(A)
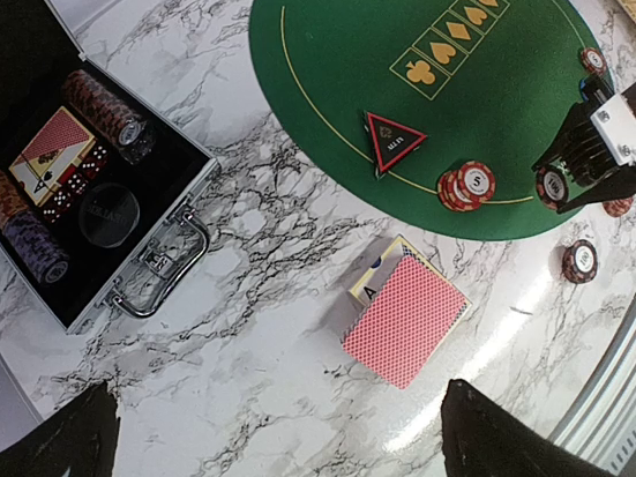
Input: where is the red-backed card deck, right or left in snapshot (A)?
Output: right
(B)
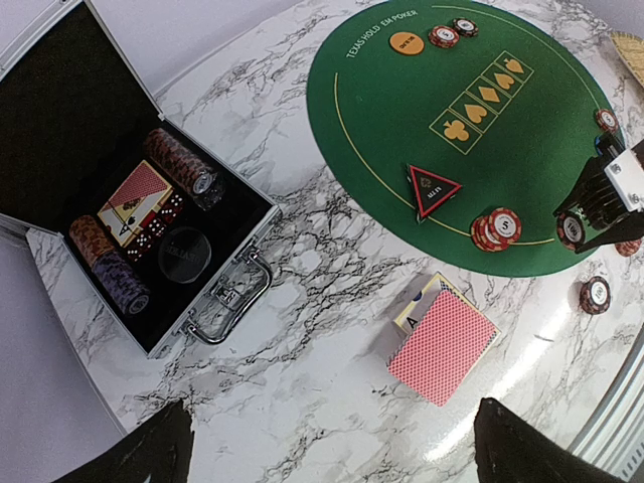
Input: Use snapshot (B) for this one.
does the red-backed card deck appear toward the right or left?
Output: right
